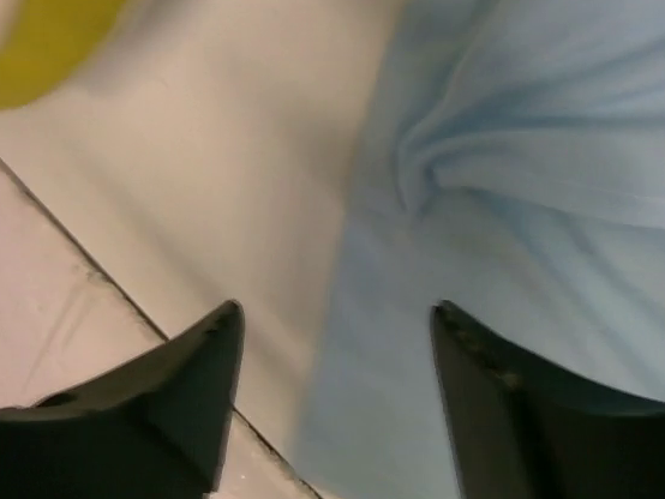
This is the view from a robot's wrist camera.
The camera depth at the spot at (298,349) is 21.6 cm.
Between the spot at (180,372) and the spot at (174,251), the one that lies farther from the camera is the spot at (174,251).
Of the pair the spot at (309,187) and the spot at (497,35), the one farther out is the spot at (309,187).
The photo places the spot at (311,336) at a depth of 21.1 cm.
